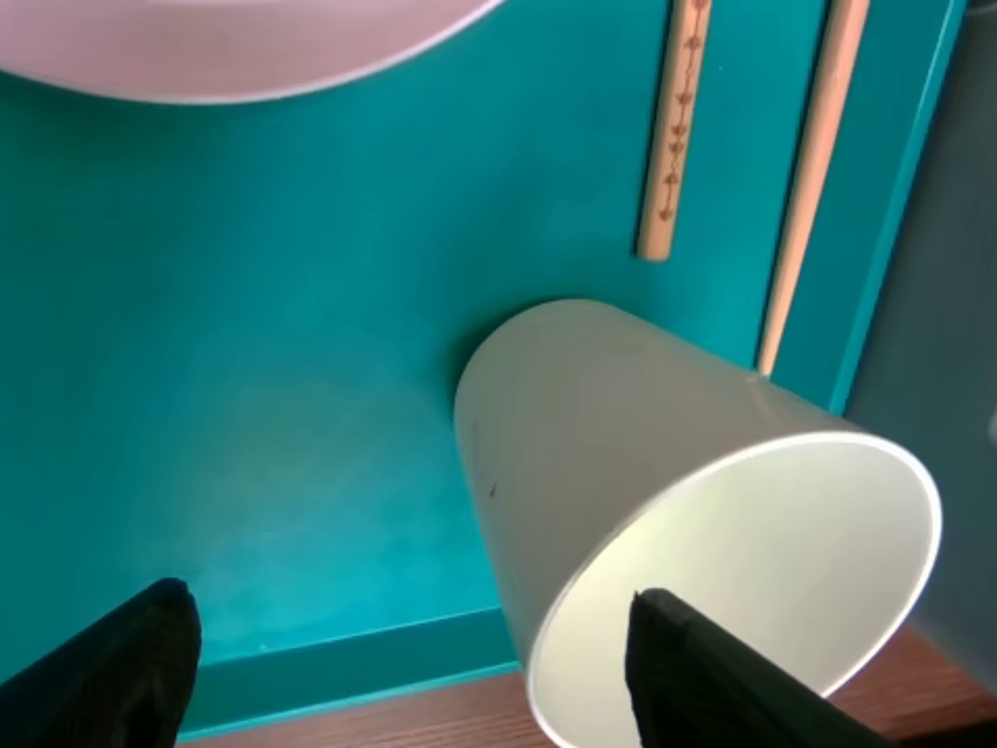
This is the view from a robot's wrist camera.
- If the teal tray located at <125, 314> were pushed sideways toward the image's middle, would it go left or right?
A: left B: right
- B
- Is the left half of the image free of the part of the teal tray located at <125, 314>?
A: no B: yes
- A
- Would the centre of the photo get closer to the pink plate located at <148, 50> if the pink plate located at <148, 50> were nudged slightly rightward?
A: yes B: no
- A
